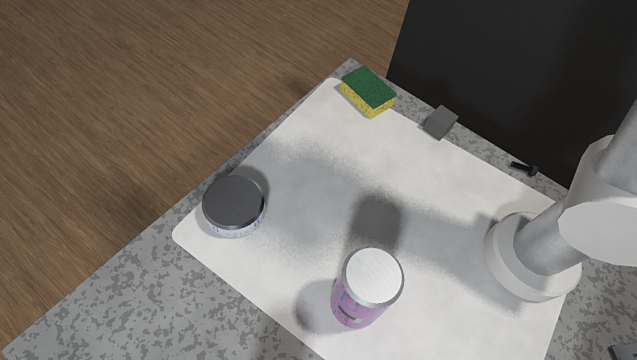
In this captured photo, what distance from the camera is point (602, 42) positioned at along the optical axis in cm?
65.9

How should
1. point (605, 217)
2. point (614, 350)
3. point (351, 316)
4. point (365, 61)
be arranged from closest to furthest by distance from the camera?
point (605, 217) < point (351, 316) < point (614, 350) < point (365, 61)

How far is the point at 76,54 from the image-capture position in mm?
1556

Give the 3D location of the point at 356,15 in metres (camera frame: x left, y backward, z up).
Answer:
(-0.183, -1.832, 0.794)

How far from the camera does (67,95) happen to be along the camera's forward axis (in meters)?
1.44

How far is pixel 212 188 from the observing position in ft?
1.73

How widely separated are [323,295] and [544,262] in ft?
0.92

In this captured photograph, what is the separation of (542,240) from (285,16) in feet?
5.33

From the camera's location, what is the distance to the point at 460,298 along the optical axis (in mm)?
511

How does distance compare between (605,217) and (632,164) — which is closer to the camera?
(632,164)

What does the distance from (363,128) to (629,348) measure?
0.46 metres

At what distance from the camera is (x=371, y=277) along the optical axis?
15.39 inches

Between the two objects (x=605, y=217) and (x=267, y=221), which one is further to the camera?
(x=267, y=221)

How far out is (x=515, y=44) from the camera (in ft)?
2.48

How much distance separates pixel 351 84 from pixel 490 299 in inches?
15.63

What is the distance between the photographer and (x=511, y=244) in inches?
20.43

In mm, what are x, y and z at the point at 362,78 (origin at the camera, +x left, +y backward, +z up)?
(-77, -665, 178)
